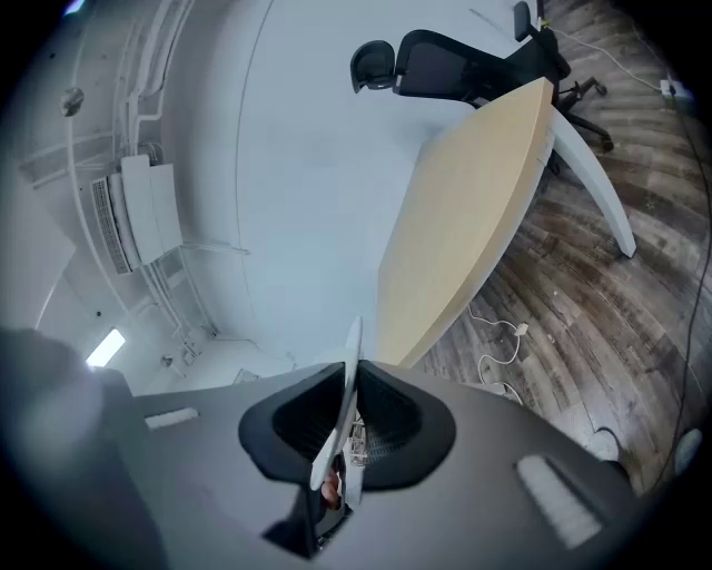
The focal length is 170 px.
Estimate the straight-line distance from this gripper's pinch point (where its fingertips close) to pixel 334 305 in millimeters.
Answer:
1638

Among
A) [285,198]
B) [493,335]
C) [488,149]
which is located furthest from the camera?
[285,198]

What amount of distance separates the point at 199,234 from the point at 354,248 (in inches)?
74.18

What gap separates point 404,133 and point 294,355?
2.970 meters

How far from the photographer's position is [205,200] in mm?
1328

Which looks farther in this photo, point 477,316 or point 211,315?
point 211,315

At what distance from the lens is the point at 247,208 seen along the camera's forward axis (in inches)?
52.00

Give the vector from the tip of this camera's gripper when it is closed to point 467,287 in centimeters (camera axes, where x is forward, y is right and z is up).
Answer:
(20.1, 24.0, 3.9)

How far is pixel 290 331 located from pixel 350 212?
67.27 inches

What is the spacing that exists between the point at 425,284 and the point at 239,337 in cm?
321.3

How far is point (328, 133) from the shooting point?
0.921 m

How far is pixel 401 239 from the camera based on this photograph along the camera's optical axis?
896 millimetres

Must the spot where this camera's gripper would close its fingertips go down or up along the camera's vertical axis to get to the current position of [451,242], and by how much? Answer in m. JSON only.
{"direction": "up", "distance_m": 0.150}

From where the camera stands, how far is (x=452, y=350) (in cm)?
124.7

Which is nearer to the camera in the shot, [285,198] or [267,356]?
[285,198]

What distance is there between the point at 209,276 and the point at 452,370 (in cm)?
295.8

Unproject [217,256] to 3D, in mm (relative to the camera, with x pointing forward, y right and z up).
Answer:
(1673, -1628, 288)

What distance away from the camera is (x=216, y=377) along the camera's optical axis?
1.998 m

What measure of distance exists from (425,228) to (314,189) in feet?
3.101

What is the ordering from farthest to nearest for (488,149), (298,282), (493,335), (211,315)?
(211,315), (298,282), (493,335), (488,149)

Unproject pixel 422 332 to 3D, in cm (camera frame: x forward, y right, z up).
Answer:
(42.2, 18.1, -13.8)

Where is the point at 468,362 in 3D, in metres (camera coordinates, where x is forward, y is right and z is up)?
(1.026, 0.838, -0.598)

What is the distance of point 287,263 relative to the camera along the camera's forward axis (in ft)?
5.094

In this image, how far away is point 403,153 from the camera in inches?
36.25

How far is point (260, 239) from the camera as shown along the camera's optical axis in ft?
4.823

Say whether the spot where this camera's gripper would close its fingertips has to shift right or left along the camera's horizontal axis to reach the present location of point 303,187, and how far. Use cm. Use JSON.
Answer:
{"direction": "left", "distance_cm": 38.3}

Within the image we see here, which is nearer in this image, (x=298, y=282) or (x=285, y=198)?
(x=285, y=198)
